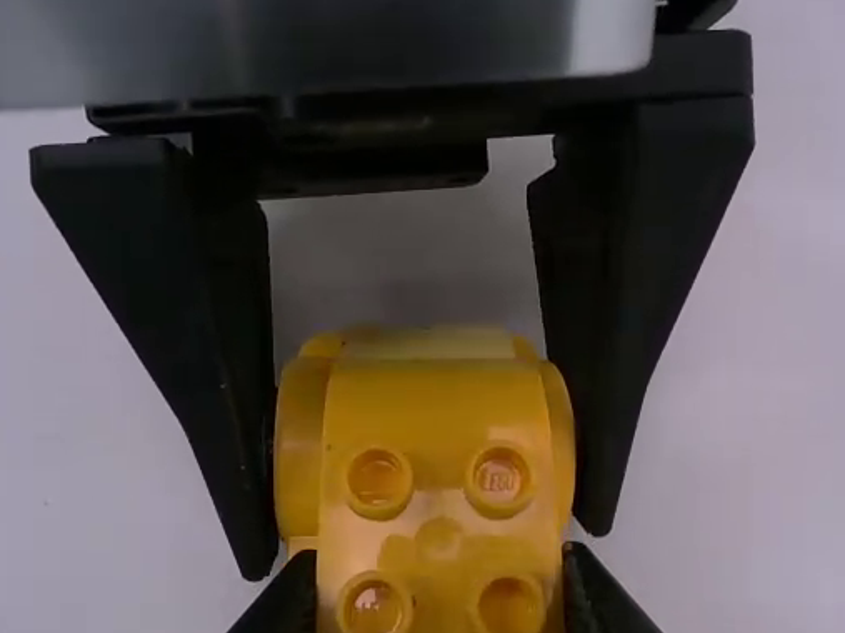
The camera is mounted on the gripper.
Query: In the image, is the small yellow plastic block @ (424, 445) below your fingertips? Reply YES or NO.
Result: NO
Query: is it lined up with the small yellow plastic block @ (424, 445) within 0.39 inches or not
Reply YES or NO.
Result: NO
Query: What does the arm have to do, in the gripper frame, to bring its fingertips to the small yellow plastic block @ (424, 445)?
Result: left: 0.1 inches; up: 0.8 inches; forward: 0.2 inches
